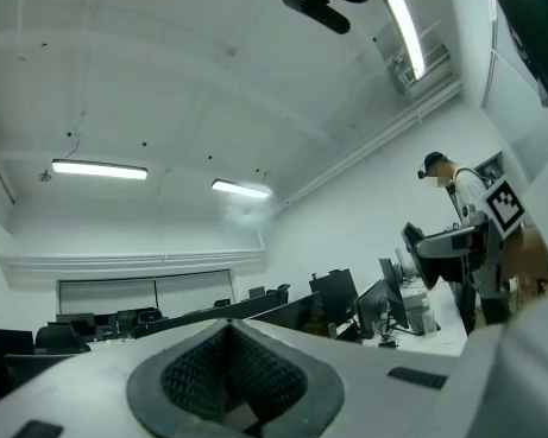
Could you check if pixel (359, 221) is closer to the camera than 800 centimetres? Write 1 for yes and 0 for no.
1

How much more distant from the viewpoint is pixel (260, 278) than pixel (156, 256), in centimeters?
roughly 220 centimetres

How far into the scene is pixel (335, 125), counting from the camera, in centimeters?
roughly 326 centimetres

i need the depth for pixel (378, 302)
Use centimeters.
roughly 132 centimetres

Say whether pixel (277, 80) sits closer to the lens than pixel (289, 139) does. Write 1 for yes and 0 for no.
1

What's the 3D distance pixel (156, 256) to pixel (260, 278), in centimeters?
roughly 293 centimetres

How far is pixel (277, 80) to pixel (359, 221), in centimeters?
roughly 271 centimetres

